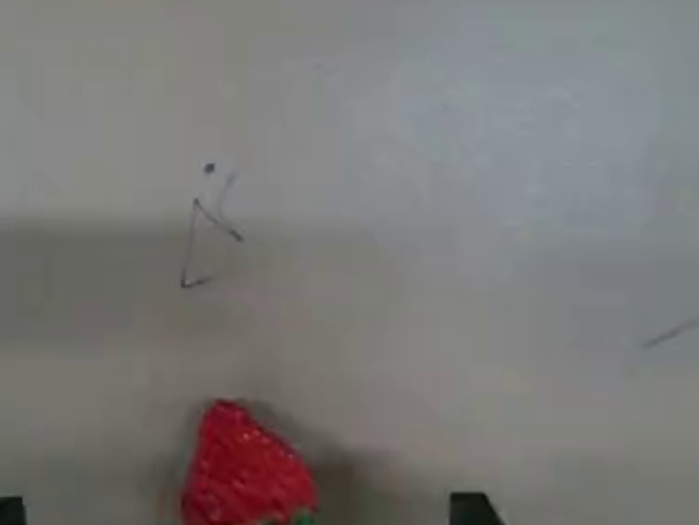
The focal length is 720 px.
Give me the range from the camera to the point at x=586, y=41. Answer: 7.1 inches
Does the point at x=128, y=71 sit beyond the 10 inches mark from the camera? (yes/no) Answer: No
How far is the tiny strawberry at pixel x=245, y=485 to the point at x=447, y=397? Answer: 2.2 inches
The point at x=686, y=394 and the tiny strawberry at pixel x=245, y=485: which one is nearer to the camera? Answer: The tiny strawberry at pixel x=245, y=485
